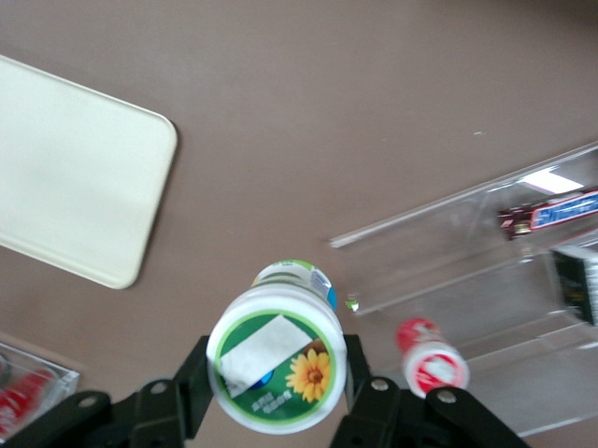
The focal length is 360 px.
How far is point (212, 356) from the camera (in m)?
0.133
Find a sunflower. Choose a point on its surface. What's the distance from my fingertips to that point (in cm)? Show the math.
Where the fingertips would meet: at (280, 348), depth ~ 15.5 cm
Sunflower: at (308, 380), depth ~ 13.7 cm
Ahead = object depth - fingertip depth = 13.7 - 15.5 = -1.8 cm
Right of the fingertips ~ 1.2 cm
Down from the fingertips ~ 0.6 cm
Total distance = sqrt(ahead**2 + right**2 + down**2) = sqrt((-1.8)**2 + 1.2**2 + 0.6**2) = 2.2 cm
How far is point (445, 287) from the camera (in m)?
0.506
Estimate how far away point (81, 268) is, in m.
0.544
